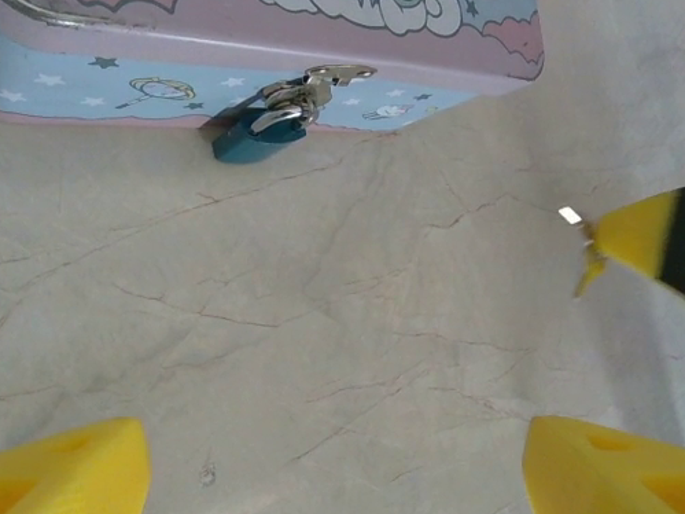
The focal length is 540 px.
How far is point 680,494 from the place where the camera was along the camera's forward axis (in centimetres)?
7.3

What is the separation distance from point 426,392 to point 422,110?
12.3cm

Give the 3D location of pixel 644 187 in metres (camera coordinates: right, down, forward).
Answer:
(0.221, -0.051, 0.395)

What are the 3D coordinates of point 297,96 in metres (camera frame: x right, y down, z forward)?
(-0.014, -0.048, 0.160)

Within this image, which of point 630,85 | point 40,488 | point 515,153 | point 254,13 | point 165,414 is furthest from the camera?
point 630,85

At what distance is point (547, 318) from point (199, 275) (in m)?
0.206

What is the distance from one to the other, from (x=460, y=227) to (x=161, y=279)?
152 mm

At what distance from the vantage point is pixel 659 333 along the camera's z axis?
1.271ft

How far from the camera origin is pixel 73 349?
0.522 ft

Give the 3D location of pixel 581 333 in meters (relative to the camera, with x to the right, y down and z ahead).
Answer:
(0.143, 0.045, 0.325)

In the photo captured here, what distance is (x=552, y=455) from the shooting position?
0.277 feet

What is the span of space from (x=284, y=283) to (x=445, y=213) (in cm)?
9.7

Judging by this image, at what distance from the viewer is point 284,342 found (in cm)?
20.3

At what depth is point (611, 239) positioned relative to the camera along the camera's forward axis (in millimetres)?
229

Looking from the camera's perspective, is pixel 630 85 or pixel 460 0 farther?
pixel 630 85

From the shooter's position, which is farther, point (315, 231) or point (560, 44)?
point (560, 44)

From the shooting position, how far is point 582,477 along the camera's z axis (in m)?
0.076

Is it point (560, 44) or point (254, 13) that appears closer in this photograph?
point (254, 13)

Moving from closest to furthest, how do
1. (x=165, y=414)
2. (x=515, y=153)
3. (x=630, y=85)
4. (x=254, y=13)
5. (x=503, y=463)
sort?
(x=254, y=13)
(x=165, y=414)
(x=503, y=463)
(x=515, y=153)
(x=630, y=85)

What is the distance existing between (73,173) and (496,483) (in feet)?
0.763

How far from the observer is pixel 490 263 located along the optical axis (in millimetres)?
280

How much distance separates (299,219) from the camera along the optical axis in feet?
0.694

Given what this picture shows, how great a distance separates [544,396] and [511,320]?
0.049 m
